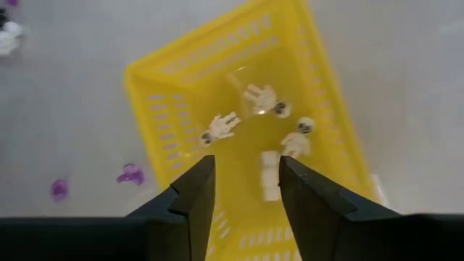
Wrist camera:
Question: What translation, sideways and vertical only, points the jaws at the yellow basket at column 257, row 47 (cm)?
Answer: right 0.7; up 5.1

